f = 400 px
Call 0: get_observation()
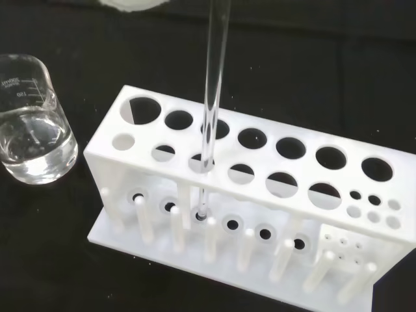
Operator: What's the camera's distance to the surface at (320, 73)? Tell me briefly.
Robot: That's 45.3 cm.
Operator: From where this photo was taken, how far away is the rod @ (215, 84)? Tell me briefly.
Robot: 19.5 cm.
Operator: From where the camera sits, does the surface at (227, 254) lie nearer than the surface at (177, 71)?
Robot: yes
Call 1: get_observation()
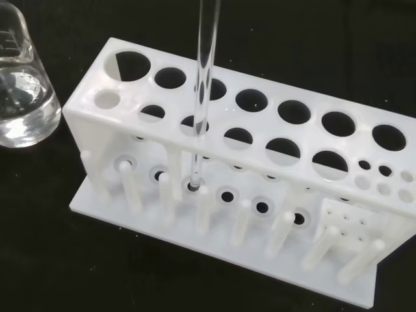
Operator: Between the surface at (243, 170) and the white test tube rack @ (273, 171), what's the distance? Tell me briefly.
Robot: ~9.6 cm
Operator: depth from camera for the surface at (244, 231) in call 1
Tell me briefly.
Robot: Roughly 27.3 cm.
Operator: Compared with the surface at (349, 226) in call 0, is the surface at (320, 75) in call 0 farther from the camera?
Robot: yes
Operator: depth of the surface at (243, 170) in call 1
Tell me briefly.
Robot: Somewhere near 32.6 cm.
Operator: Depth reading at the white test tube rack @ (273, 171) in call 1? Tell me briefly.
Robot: 23.0 cm, roughly.
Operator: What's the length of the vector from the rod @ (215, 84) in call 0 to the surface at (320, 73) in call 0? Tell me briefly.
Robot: roughly 29.2 cm
